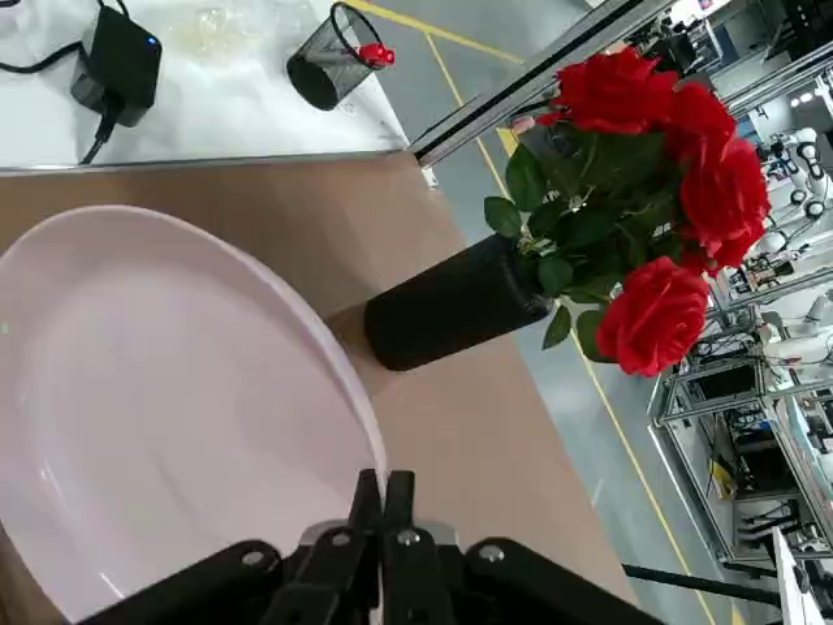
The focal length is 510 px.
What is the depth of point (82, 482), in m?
0.202
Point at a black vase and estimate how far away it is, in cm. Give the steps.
Location: (478, 296)
Edge pixels: (433, 268), (472, 346)
Size in the image = √((472 - 433)² + (346 - 268)²) = 87 px
Actual size ≈ 8.9 cm
Distance = focal length × actual size / size in the image = 510 × 8.9 / 87 = 52.2 cm
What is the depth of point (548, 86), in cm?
64.0
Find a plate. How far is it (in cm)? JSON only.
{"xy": [186, 413], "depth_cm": 18.8}
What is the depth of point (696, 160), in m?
0.368
